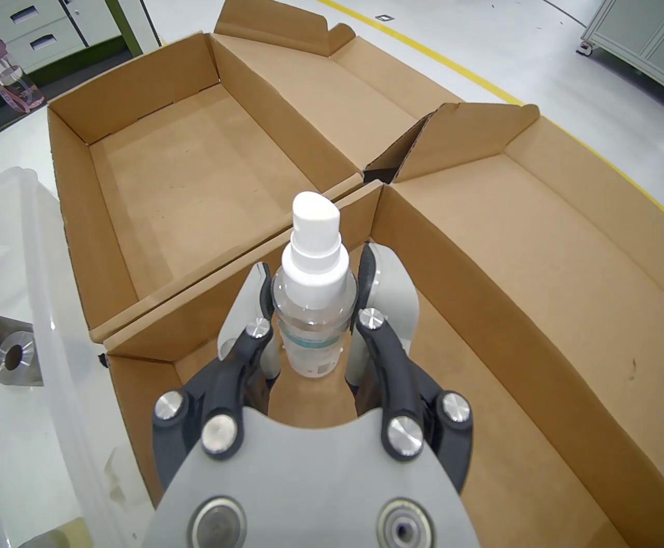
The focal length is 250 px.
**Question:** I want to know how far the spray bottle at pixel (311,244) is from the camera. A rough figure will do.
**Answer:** 0.08 m

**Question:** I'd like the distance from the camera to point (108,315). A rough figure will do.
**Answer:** 0.16 m

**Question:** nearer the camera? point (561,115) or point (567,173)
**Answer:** point (567,173)

